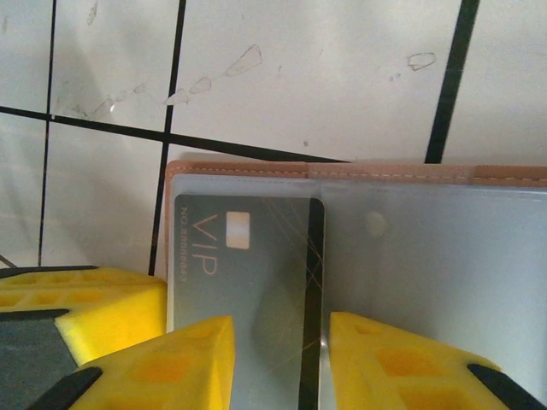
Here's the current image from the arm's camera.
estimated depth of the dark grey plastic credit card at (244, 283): 0.10 meters
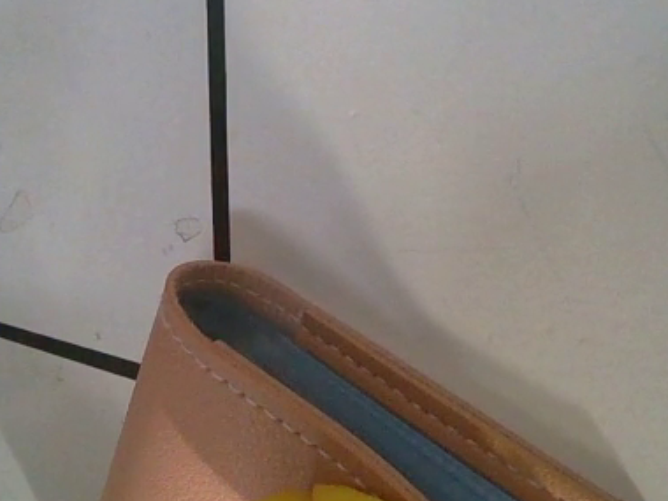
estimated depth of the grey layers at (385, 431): 0.09 meters
